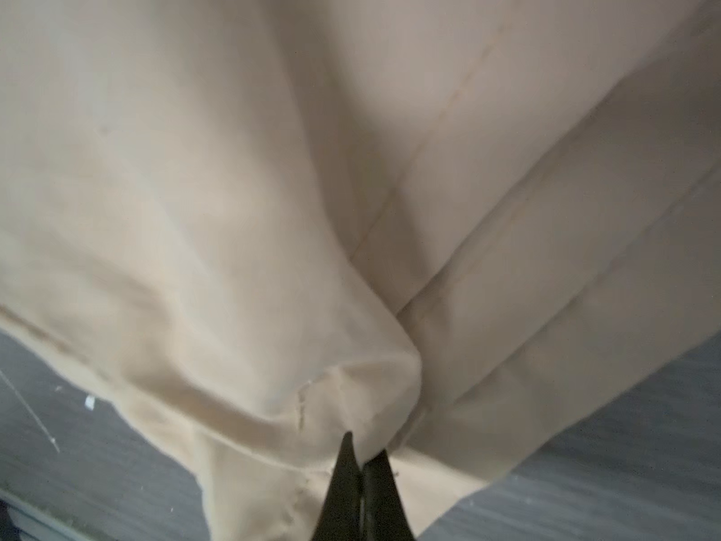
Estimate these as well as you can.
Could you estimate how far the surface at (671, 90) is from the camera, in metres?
0.051 m or so.
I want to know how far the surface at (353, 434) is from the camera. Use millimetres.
Roughly 89 mm from the viewpoint.
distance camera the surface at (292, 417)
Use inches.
About 4.0 in.
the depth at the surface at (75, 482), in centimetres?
19.5 cm or so.
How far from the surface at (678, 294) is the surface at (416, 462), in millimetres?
Around 78 mm, point to point.
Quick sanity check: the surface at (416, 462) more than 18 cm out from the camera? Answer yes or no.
no
